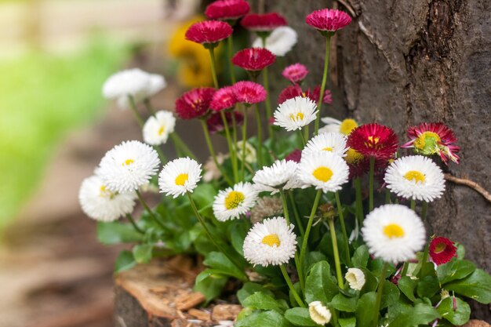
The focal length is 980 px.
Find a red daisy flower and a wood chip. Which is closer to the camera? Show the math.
Red daisy flower: at (434, 141), depth ≈ 60.9 cm
Wood chip: at (226, 312), depth ≈ 69.8 cm
Comparison: 60.9 < 69.8
Closer: red daisy flower
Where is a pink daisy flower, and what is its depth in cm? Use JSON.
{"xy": [209, 32], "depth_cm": 65.0}
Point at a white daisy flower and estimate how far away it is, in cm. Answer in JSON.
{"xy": [394, 233], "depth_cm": 53.3}
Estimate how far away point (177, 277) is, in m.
0.768
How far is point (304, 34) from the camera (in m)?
0.803
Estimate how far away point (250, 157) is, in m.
0.758
